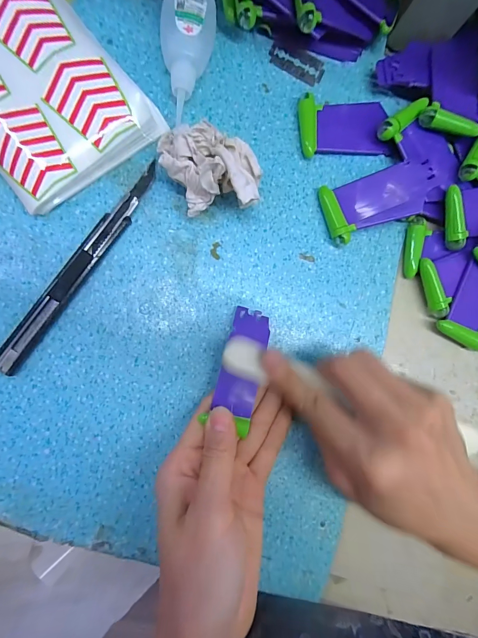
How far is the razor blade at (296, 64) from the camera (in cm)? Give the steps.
Opposite edges: (270, 47), (322, 77)
Real span ~ 4.4 cm
Span in the image = sqrt((322 - 270)**2 + (77 - 47)**2) = 60 px
Focal length ~ 320 px
Distance from the camera = focal length * real span / span in the image = 320 * 4.4 / 60 = 23.5 cm
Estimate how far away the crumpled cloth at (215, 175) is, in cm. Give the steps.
Opposite edges: (159, 164), (259, 164)
Real span ~ 6.4 cm
Span in the image = 259 - 159 = 100 px
Distance from the camera = focal length * real span / span in the image = 320 * 6.4 / 100 = 20.5 cm
